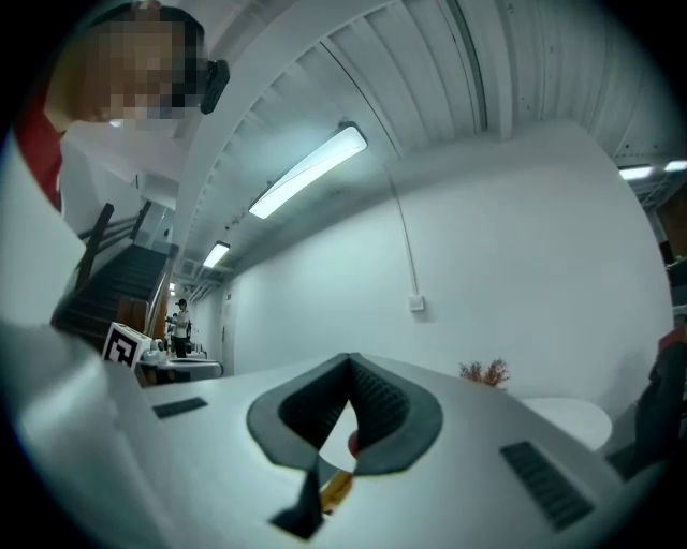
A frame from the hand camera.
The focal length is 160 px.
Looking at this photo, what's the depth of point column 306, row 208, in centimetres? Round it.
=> 199
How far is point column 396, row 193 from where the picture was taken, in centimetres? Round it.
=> 125
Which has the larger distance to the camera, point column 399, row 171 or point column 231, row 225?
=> point column 231, row 225
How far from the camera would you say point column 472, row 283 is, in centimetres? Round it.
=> 78
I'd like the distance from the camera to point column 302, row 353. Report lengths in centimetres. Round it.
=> 142
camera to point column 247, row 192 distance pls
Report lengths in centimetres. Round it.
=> 159
